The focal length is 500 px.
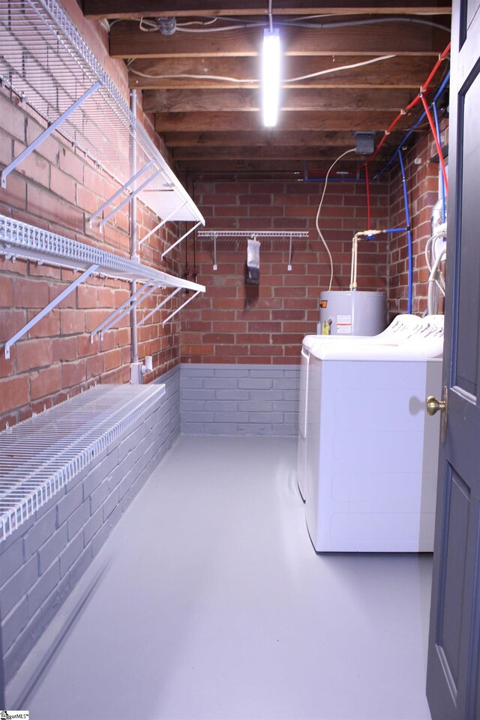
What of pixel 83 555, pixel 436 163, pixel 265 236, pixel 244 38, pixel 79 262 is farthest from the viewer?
pixel 265 236

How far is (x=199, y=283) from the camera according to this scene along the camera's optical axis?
4613mm

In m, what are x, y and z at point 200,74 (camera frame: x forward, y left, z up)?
(2.73, 0.22, 1.57)

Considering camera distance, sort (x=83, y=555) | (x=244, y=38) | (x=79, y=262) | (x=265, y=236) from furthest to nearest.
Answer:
1. (x=265, y=236)
2. (x=244, y=38)
3. (x=83, y=555)
4. (x=79, y=262)

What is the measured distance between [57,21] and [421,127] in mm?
2776

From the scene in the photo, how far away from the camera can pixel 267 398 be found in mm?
4543

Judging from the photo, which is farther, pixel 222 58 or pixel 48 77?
pixel 222 58

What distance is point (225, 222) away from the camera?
4.50 meters

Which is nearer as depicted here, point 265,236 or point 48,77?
point 48,77

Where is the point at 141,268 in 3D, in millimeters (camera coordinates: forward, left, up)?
(1696, 337, 311)

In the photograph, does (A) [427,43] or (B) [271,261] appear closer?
(A) [427,43]

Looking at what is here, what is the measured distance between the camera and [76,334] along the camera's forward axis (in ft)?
6.93

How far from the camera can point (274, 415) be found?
4.53 meters

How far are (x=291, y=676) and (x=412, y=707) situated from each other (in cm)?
35

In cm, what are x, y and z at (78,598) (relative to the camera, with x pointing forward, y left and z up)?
(188, 61, -91)

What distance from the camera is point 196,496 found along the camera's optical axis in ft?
9.75

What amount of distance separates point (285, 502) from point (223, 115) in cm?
261

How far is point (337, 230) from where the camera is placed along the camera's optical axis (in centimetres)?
446

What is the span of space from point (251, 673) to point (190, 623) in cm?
32

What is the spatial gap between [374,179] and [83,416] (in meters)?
3.65

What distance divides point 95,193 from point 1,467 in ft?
5.03

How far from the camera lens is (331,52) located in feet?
8.12

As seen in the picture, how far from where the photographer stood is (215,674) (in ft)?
4.99
